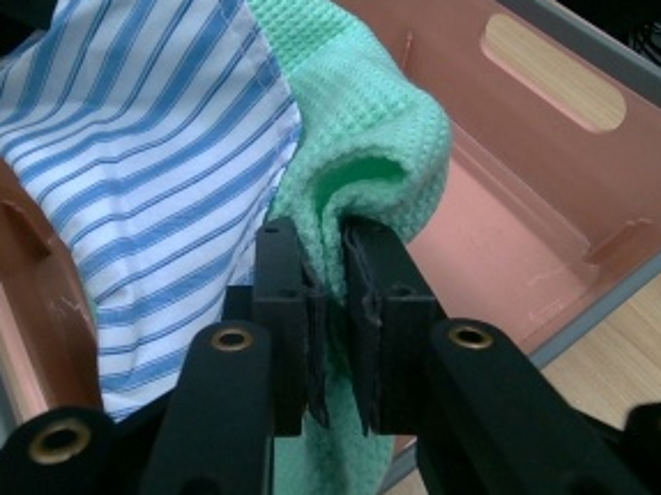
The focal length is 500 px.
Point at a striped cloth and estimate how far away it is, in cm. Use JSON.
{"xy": [132, 111], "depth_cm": 13.9}
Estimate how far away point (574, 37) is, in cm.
22.6
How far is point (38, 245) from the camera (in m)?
0.24
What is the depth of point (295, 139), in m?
0.11
